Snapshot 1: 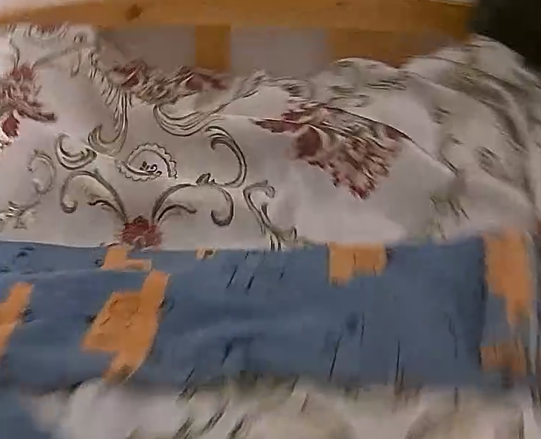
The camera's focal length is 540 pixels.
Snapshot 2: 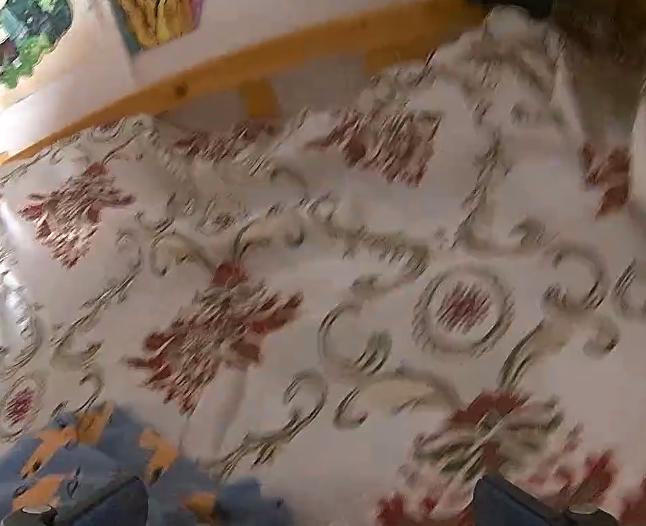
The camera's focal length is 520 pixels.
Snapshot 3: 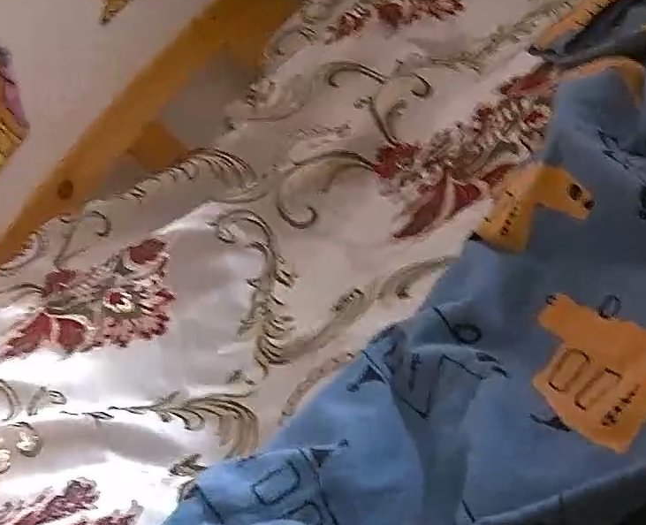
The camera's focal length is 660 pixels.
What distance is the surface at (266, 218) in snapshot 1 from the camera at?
47.5 cm
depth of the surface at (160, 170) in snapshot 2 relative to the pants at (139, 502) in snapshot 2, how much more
49.5 cm
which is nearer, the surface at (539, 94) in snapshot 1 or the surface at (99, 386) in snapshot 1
The surface at (99, 386) in snapshot 1
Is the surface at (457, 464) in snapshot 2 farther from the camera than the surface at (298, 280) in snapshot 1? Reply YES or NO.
NO
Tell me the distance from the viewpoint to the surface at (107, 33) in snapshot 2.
78.0 cm
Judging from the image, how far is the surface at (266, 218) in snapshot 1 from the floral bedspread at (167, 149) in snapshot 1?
12.9 cm
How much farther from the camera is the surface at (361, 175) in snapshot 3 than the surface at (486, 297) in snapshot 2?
15.7 cm
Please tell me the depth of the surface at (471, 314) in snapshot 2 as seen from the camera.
31.1 cm
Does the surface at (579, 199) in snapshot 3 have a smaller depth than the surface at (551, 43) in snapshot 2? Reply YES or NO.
YES
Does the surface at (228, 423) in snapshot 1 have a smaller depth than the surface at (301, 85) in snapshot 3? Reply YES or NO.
YES
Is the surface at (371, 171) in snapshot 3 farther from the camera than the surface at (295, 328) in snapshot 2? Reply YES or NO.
YES
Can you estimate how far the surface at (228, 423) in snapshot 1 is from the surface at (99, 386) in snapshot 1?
7.7 cm
